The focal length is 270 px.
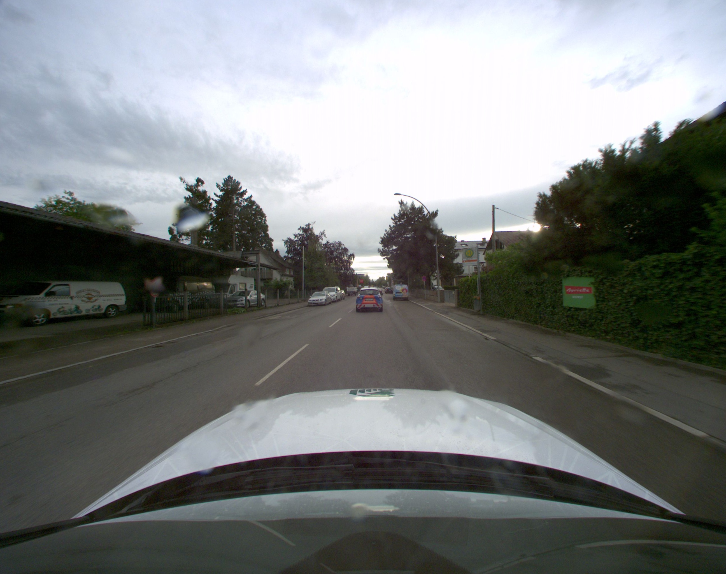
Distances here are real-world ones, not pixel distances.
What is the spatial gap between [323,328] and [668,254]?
918cm

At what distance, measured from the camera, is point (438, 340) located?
7.53 metres

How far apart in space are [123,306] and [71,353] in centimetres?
933

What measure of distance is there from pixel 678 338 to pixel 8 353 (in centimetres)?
1521

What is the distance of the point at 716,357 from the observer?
14.1 feet

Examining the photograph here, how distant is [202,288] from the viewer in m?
20.6

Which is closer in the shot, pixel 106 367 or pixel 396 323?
pixel 106 367

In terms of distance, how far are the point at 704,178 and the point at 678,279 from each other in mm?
2271

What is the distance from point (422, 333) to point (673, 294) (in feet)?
18.2

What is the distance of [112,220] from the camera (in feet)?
129

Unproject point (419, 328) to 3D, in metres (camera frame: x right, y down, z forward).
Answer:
(1.88, 1.55, 9.89)

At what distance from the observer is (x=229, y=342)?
8501 millimetres

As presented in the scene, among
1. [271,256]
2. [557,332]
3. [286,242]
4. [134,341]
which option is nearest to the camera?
[557,332]

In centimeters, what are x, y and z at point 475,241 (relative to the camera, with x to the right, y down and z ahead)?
(2687, -1086, 6805)

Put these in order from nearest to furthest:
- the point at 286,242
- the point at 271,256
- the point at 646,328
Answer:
the point at 646,328 → the point at 271,256 → the point at 286,242

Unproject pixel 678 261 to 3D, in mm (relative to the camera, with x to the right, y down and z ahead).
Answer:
(5463, -409, 4784)

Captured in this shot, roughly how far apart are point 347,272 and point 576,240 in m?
61.5

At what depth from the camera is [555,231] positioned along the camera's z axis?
7960 mm

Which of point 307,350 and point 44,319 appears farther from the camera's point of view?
point 44,319

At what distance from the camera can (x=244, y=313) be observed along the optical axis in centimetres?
1811

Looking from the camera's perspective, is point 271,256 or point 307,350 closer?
point 307,350

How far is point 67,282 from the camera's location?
12.4 m

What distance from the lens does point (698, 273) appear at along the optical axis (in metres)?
4.53
